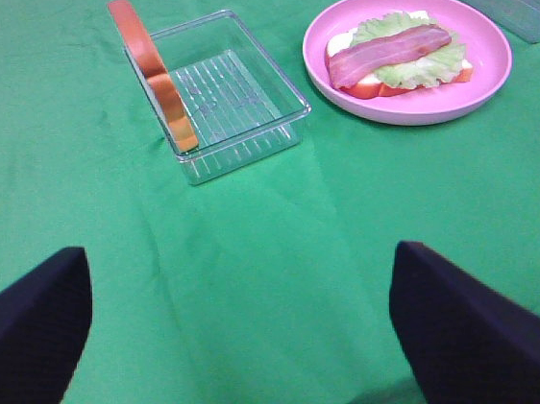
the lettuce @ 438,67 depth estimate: 48.7 cm
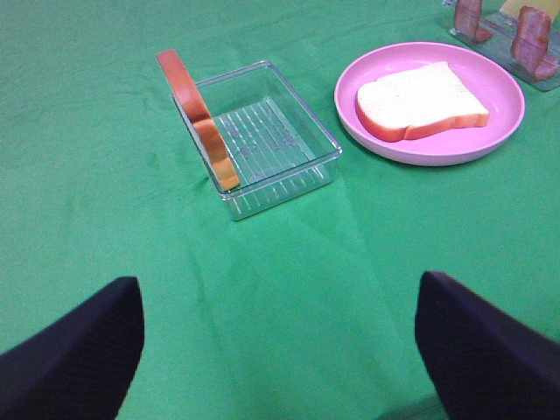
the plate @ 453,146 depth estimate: 48.5 cm
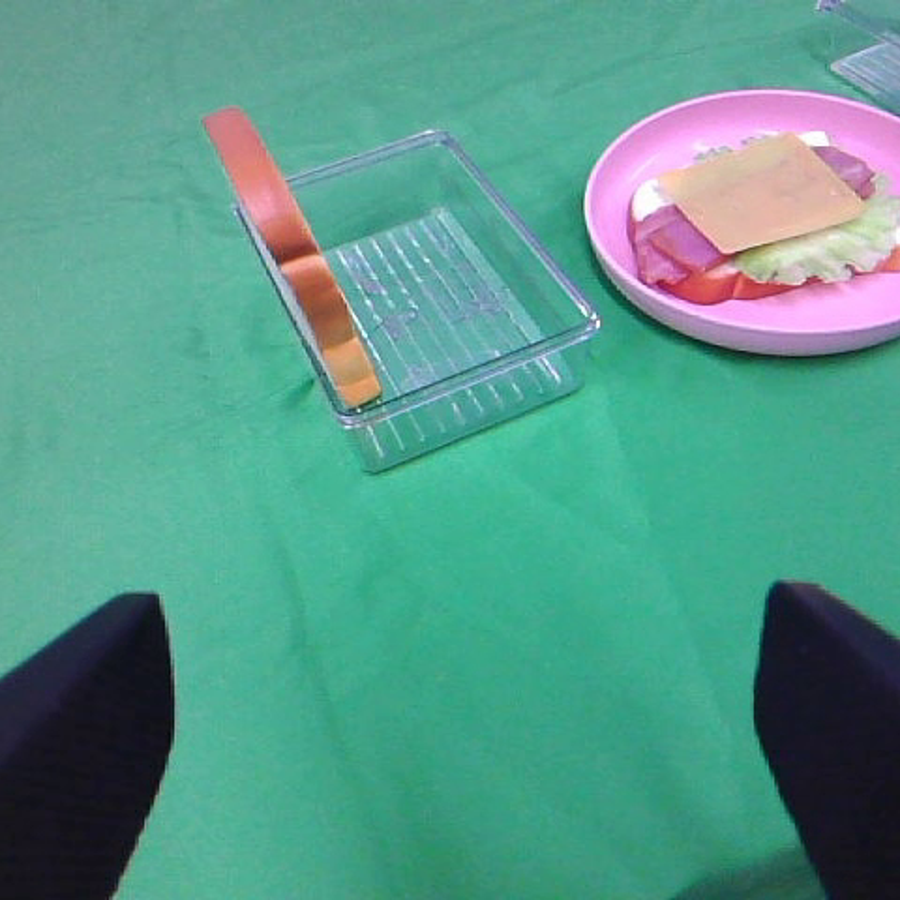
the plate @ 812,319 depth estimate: 48.3 cm
